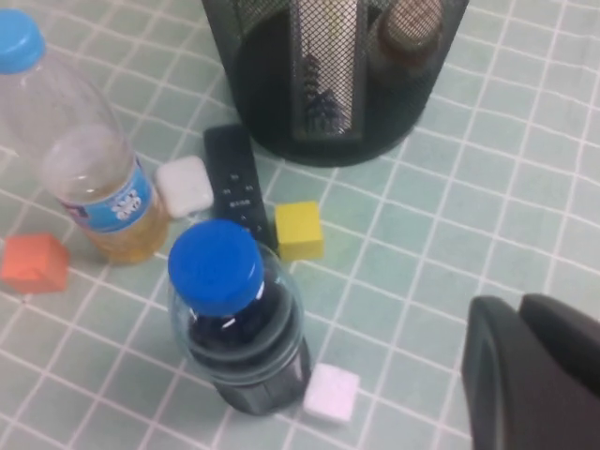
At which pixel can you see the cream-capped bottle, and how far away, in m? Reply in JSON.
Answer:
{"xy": [412, 23], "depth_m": 0.385}

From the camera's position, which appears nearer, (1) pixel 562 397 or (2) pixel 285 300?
(1) pixel 562 397

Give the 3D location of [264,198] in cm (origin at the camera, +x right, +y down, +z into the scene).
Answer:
(-2.9, -3.5, 50.8)

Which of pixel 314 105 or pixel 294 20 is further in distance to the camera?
pixel 314 105

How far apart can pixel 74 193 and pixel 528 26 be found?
465 mm

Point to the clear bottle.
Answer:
(103, 173)

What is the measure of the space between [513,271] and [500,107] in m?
0.166

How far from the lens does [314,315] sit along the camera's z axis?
0.459 meters

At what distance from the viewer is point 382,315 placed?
0.456 metres

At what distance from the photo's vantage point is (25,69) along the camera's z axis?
298mm

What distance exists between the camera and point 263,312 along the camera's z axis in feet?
0.923

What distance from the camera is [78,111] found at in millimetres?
330

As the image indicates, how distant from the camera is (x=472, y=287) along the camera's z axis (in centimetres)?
46.2

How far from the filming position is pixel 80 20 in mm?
607

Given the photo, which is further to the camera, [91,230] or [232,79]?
[232,79]

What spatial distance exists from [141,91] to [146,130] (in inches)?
1.88

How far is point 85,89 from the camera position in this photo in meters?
0.331

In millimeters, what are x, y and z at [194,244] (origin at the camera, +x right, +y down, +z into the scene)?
(-47, 3, 258)

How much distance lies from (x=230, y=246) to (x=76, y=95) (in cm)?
14.5
